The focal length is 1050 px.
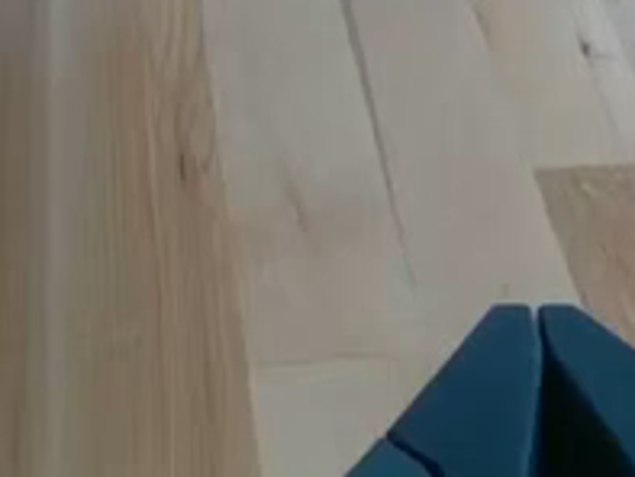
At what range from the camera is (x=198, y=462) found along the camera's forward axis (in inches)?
9.86

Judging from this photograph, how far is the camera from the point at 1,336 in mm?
266

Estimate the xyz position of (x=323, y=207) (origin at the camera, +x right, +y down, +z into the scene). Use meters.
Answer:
(0.003, -0.009, 0.300)

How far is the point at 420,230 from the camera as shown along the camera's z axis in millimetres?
298

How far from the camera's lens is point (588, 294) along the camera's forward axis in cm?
29.0

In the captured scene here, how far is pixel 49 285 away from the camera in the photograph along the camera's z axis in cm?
27.6

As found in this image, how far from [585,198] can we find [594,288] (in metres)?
0.033

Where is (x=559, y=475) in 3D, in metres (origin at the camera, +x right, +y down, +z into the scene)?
(0.021, 0.020, 0.087)

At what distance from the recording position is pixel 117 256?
0.929ft

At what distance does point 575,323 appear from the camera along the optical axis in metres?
0.100

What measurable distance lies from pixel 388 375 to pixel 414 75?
4.39 inches

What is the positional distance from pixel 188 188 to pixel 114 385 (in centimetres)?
6.4

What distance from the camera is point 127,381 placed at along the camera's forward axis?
26.1cm

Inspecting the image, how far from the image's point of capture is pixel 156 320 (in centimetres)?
27.3

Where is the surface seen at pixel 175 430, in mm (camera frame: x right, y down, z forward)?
(-32, 45, 254)

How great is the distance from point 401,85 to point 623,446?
10.56 inches
